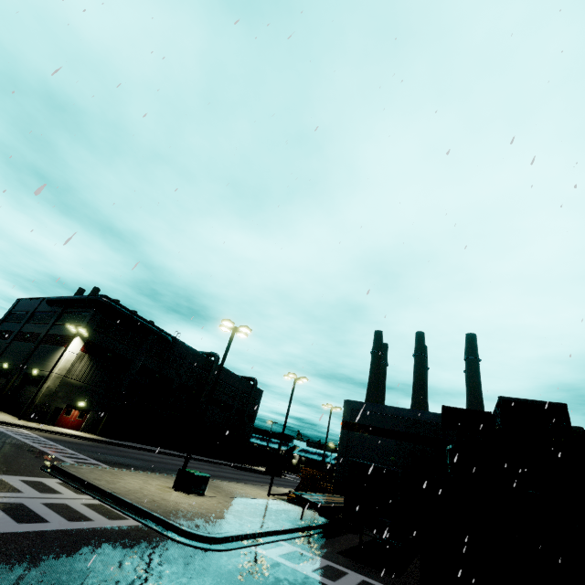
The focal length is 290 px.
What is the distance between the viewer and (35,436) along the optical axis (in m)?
23.3

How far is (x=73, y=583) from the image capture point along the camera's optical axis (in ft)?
19.3

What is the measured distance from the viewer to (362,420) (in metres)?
34.3

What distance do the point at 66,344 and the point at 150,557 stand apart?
114ft

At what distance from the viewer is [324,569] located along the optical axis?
10.8 meters

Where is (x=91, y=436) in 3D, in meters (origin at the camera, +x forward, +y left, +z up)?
(32.47, 22.27, -15.98)

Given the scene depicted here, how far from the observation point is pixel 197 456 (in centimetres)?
4725

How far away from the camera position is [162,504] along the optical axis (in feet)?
41.1

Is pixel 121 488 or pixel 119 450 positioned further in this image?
pixel 119 450

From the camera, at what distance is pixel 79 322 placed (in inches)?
1425

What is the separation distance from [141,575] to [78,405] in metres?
34.7

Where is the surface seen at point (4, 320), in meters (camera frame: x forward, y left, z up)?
(46.03, 45.38, -4.39)

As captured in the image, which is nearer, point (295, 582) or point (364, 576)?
point (295, 582)

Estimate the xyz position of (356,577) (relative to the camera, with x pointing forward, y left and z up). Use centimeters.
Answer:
(1102, -239, -1073)

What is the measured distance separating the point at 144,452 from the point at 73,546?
31068mm

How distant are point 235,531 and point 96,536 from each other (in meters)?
5.12

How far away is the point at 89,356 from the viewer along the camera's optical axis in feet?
114

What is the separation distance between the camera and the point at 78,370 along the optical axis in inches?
1330

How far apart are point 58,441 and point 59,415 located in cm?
1059

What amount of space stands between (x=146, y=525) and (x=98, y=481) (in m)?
4.99

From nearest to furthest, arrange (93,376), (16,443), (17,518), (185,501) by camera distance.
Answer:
(17,518)
(185,501)
(16,443)
(93,376)

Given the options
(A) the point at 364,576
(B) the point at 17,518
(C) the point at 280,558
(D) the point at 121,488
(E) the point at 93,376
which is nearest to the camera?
(B) the point at 17,518

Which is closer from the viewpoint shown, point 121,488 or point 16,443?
point 121,488
